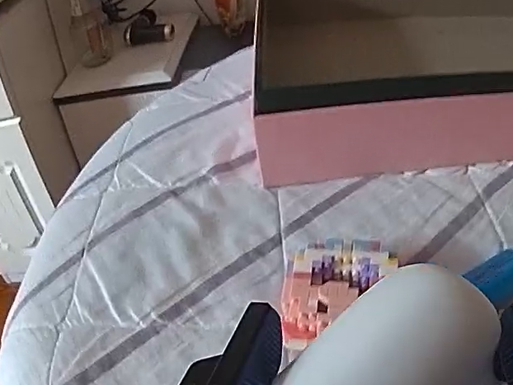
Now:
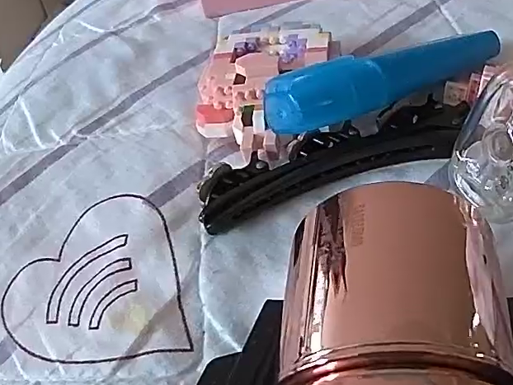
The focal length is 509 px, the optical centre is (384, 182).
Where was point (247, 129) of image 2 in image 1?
hidden
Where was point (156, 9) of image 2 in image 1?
[213, 169]
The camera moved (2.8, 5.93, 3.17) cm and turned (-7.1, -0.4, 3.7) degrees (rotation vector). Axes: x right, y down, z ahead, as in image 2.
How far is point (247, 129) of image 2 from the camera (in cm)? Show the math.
Match in image 1: hidden, so can't triangulate
Depth by eye ~ 15.6 cm
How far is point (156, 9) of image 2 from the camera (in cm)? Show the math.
Match in image 1: (213, 169)
Lens distortion: too large to triangulate
Depth by eye ~ 25.0 cm
